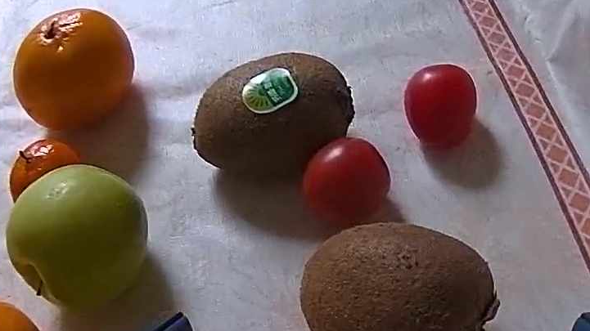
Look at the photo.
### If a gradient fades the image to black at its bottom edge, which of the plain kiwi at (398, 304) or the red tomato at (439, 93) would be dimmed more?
the plain kiwi

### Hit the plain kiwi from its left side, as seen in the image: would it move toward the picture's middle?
no

